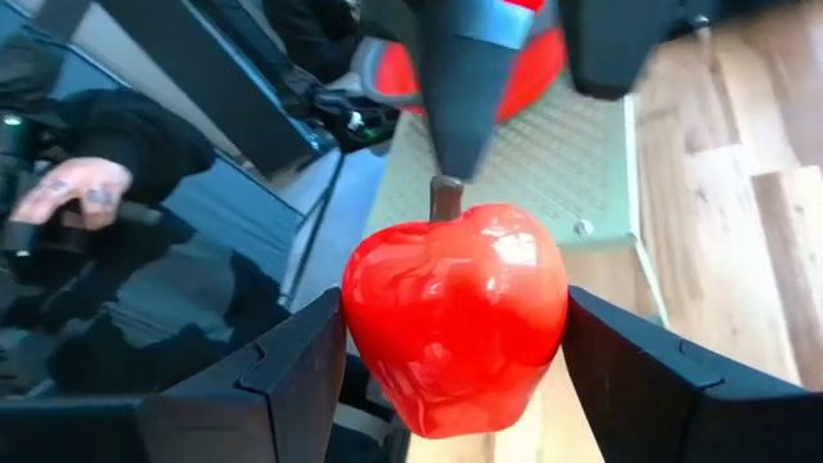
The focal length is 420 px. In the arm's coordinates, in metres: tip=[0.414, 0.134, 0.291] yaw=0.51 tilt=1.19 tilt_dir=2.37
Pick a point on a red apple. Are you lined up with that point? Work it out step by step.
Red apple: pixel (453, 315)
Going straight down, the gripper lands at: (459, 302)
Gap right in the image ~ 0.009 m
Gap up in the image ~ -0.015 m
Image right, in the arm's axes = (cos(yaw), sin(yaw)) = (cos(0.51), sin(0.51)) = (0.873, 0.488)
Image up, in the arm's axes = (-sin(yaw), cos(yaw)) = (-0.488, 0.873)
Move = gap right * image right + gap up * image up = 0.009 * (0.873, 0.488) + (-0.015) * (-0.488, 0.873) = (0.015, -0.009) m
Goal = tip + move = (0.414, 0.134) + (0.015, -0.009) = (0.429, 0.125) m
Length of the move = sqrt(0.015**2 + (-0.009)**2) = 0.017 m
Lined up (within 0.02 m)? 0.017 < 0.02, so yes
